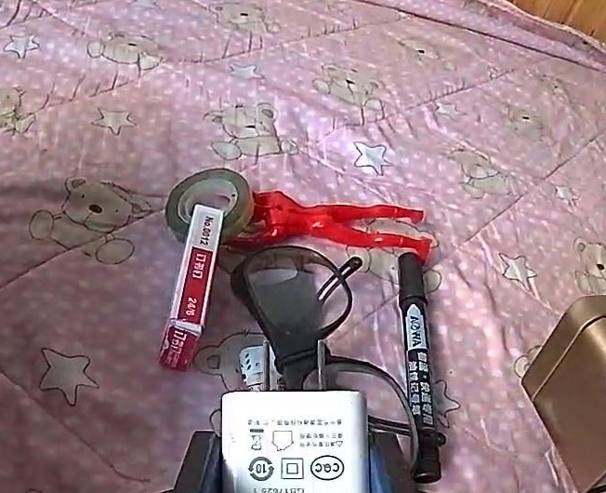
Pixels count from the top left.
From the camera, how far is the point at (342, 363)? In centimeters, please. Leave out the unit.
25.4
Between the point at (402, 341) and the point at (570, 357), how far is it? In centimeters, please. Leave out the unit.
13.7
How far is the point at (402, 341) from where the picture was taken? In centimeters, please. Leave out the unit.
30.1
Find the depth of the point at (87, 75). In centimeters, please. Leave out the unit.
38.7
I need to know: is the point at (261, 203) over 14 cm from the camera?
yep
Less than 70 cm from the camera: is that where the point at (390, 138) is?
yep
